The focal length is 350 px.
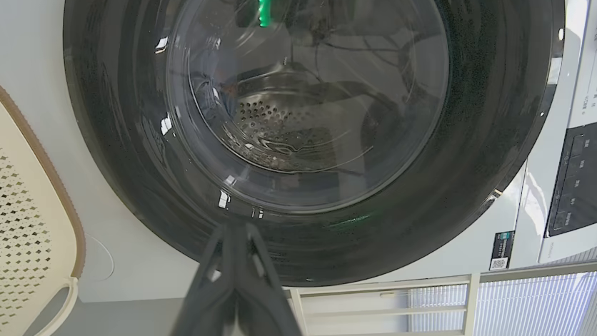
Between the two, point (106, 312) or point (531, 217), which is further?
point (106, 312)

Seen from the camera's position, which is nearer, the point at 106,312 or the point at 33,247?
the point at 33,247

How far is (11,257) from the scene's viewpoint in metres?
0.40

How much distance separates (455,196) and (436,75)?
122 mm

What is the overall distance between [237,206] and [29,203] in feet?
0.89

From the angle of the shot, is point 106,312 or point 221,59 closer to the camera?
point 221,59

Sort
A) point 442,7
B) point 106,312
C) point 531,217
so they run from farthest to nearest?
point 106,312, point 531,217, point 442,7

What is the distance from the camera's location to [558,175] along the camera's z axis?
15.99 inches

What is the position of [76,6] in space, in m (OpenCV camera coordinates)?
(-0.201, -0.148, 0.287)

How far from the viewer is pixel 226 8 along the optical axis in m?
0.34

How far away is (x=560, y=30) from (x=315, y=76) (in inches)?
7.97

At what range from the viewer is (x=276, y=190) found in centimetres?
42.5

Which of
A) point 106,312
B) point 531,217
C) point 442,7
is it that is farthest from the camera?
point 106,312

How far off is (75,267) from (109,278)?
0.367 ft

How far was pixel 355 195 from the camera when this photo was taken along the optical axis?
409 millimetres

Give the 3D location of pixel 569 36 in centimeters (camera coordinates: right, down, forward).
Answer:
(23.8, -11.7, 33.9)

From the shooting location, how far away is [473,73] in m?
0.34

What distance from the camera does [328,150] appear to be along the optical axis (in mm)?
408

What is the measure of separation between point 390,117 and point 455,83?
67 millimetres

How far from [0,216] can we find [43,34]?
9.73 inches

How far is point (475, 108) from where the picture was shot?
1.135 ft

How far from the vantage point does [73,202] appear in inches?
17.08

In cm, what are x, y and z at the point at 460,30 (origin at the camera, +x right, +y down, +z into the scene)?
(13.9, -12.0, 32.4)
